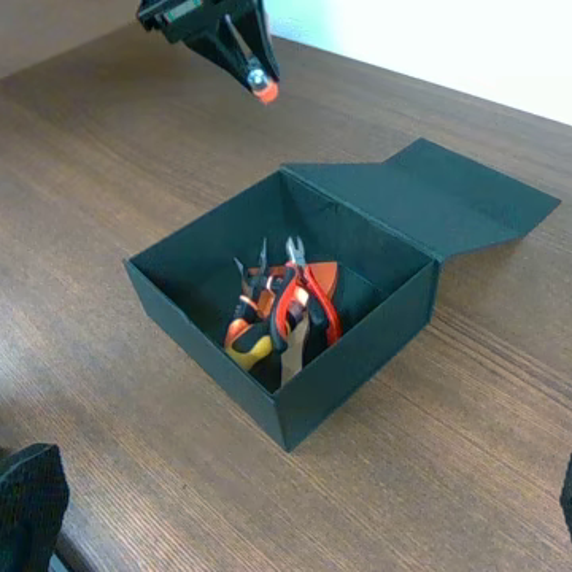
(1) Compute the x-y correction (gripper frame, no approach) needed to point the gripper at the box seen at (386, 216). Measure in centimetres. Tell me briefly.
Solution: Move 6.4 cm right and 6.8 cm down.
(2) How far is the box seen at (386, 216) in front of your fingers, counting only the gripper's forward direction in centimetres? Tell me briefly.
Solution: 38.2 cm or so.
